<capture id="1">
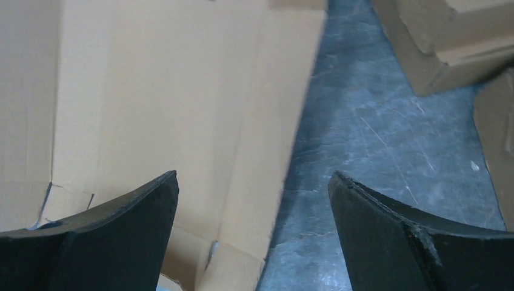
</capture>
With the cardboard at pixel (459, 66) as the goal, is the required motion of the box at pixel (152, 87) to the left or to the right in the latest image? right
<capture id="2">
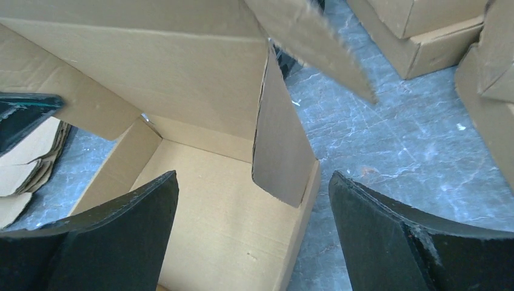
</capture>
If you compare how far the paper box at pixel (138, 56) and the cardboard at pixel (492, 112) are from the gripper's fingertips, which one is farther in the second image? cardboard
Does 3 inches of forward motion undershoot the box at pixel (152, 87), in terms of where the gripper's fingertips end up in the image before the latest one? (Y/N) Y.
